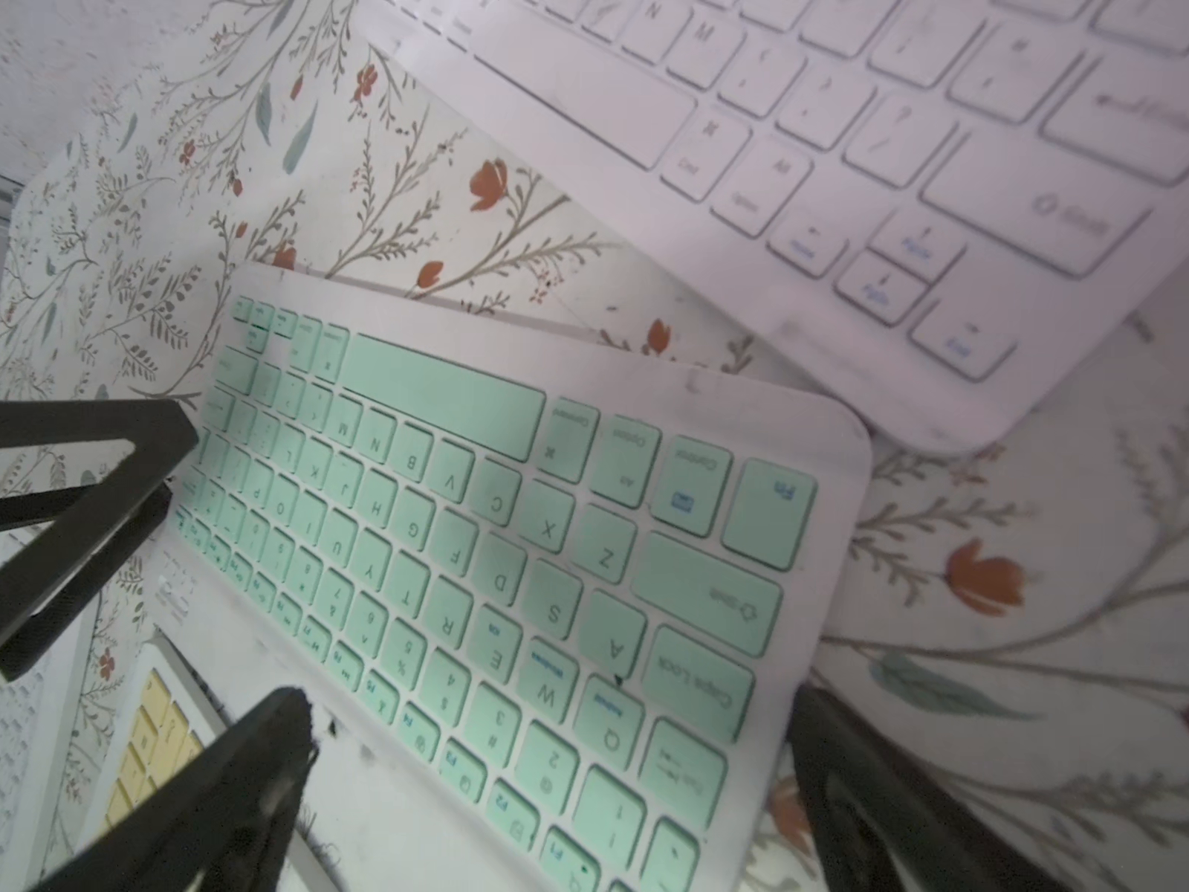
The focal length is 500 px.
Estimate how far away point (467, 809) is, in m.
0.134
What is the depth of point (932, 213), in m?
0.099
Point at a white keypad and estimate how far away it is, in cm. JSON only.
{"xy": [905, 131], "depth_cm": 10.2}
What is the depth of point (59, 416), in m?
0.128
